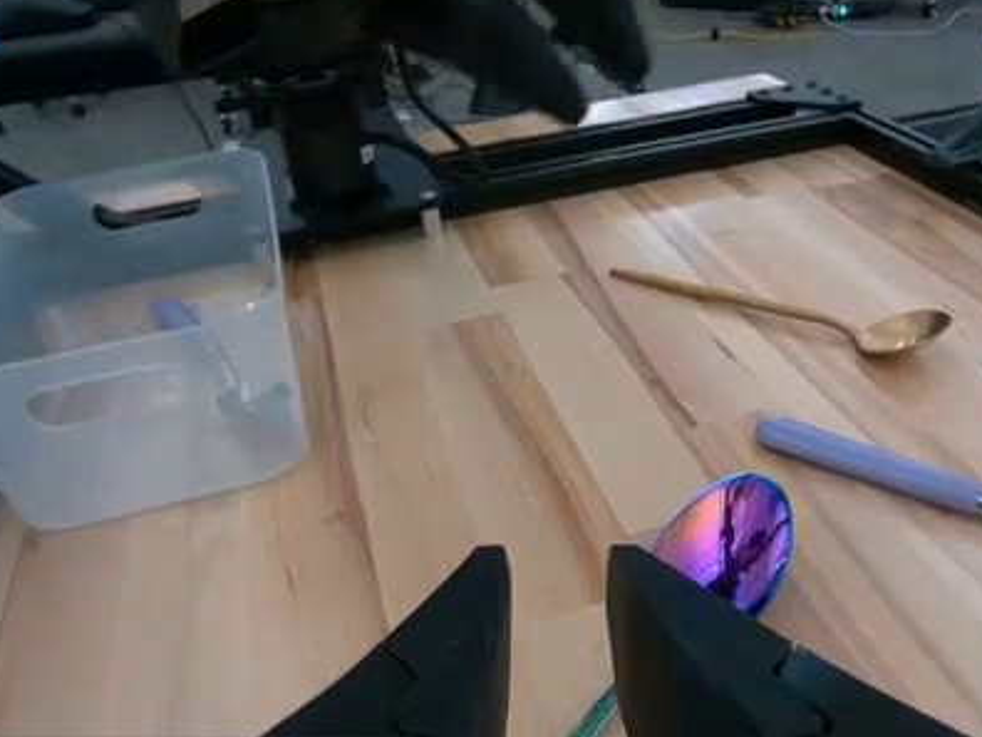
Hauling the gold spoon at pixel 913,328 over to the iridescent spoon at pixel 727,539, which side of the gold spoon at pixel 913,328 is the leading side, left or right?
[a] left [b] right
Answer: a
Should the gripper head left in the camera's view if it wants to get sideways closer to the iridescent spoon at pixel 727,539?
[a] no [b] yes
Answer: a
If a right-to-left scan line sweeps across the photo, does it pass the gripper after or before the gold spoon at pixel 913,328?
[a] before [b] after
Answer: b
